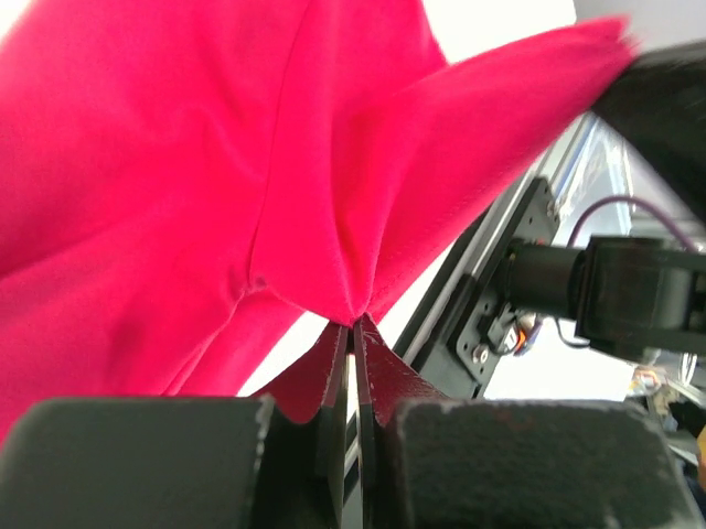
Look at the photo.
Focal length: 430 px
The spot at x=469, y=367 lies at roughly 35.9 cm from the camera.
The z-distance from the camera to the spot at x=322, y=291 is 15.7 cm.
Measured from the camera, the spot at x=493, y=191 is 18.9 cm away.
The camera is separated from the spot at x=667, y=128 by 14.1 cm.
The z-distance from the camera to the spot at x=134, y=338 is 17.5 cm.
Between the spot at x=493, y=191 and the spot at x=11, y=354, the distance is 19.3 cm.
